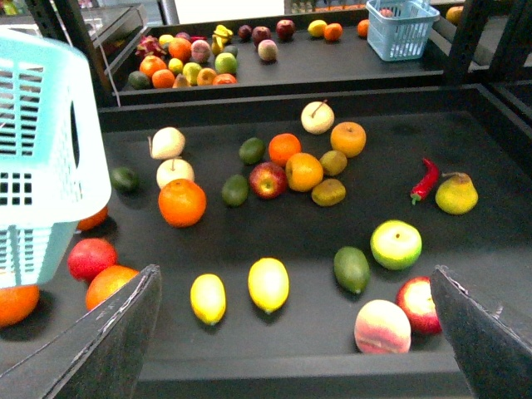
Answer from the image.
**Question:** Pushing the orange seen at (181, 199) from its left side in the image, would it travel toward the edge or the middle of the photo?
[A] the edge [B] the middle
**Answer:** B

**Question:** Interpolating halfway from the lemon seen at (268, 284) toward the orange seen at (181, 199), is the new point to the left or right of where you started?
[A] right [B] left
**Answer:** B

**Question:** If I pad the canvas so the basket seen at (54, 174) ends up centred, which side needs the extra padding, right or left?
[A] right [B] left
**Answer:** B

